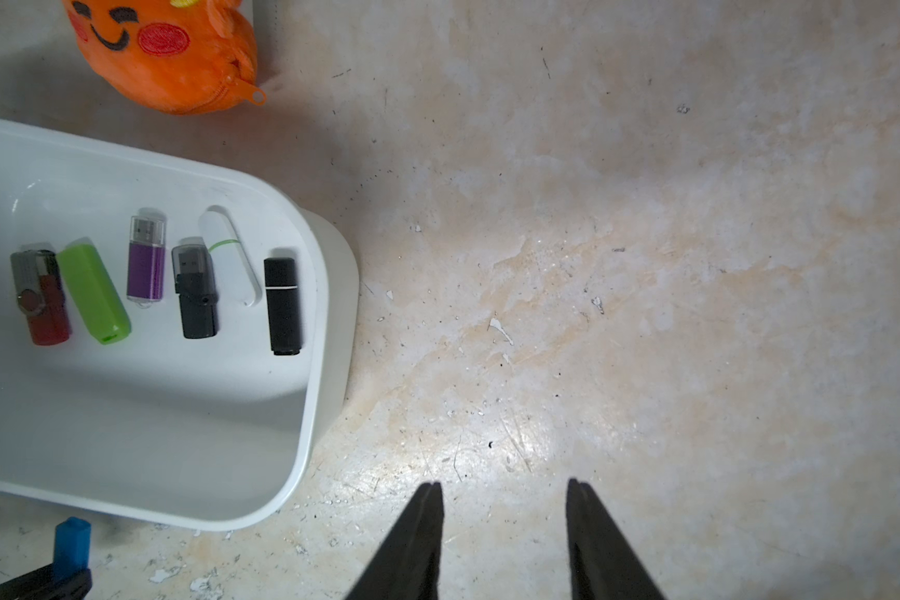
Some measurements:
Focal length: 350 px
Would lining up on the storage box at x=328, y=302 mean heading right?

No

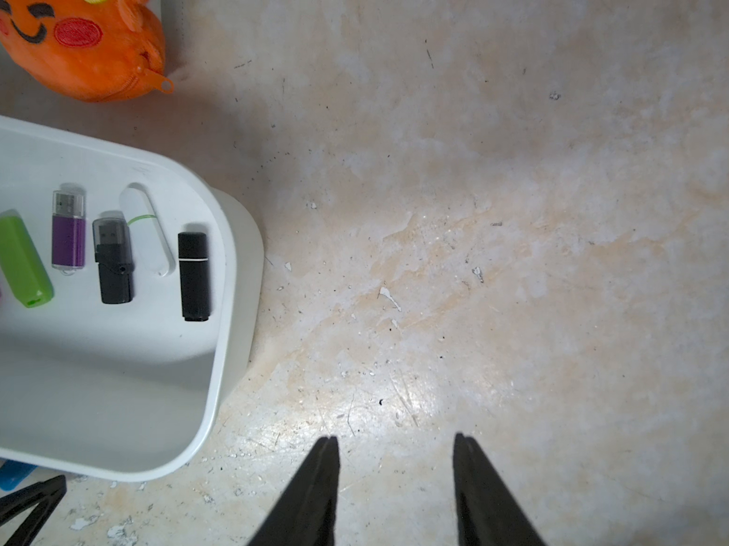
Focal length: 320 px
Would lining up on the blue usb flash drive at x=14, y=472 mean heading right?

No

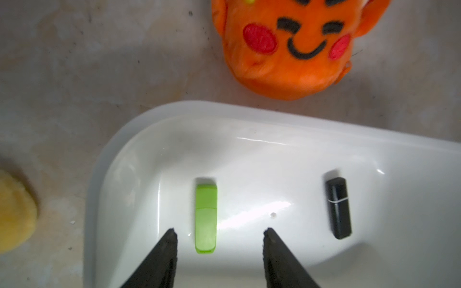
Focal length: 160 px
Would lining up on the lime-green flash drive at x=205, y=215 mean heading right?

No

